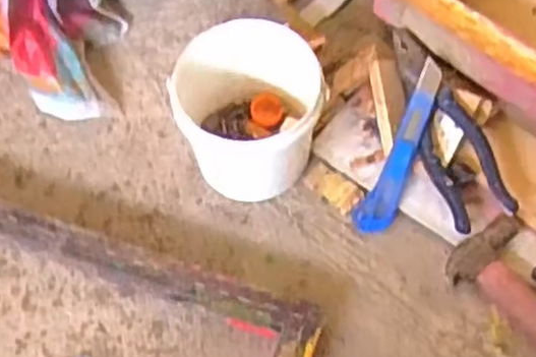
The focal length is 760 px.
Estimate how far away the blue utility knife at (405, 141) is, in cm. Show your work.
Opposite edges: (441, 69), (361, 234)
Real size across the view ~ 16.7 cm
Size in the image = sqrt((441 - 361)**2 + (234 - 69)**2) = 183 px
Depth = focal length * real size / size in the image = 760 * 16.7 / 183 = 69.4 cm
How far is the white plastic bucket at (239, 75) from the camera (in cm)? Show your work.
Opposite edges: (245, 18), (245, 202)
Real size across the view ~ 16.5 cm
Size in the image = 202 - 18 = 184 px
Depth = focal length * real size / size in the image = 760 * 16.5 / 184 = 68.2 cm
